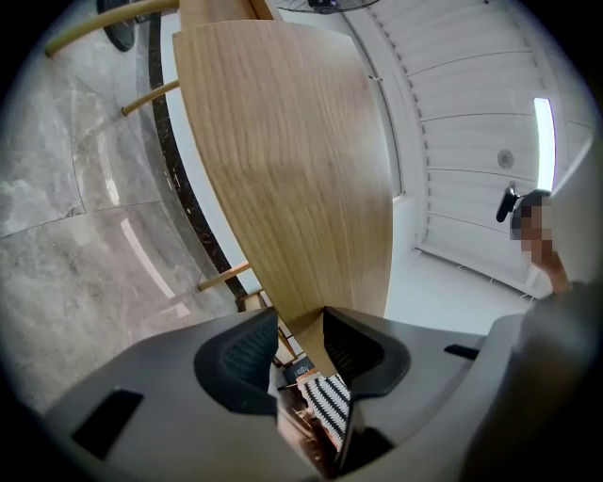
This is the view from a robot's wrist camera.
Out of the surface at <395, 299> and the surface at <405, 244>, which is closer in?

surface at <395, 299>

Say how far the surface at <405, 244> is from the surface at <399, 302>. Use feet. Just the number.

3.6

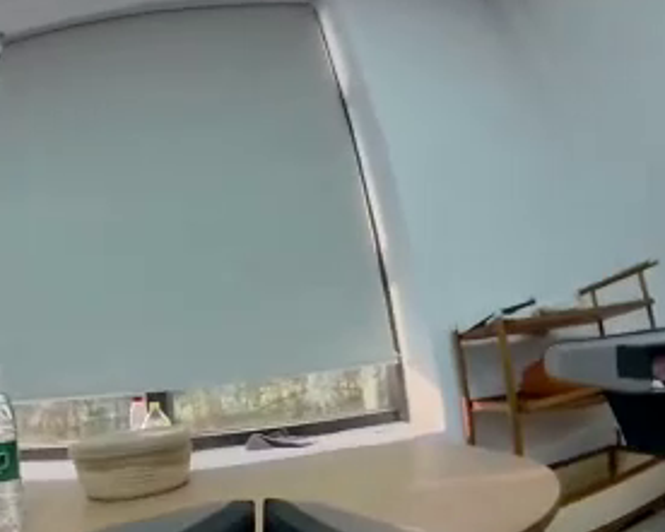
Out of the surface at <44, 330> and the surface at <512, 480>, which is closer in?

surface at <512, 480>

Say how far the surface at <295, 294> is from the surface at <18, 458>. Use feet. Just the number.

3.8

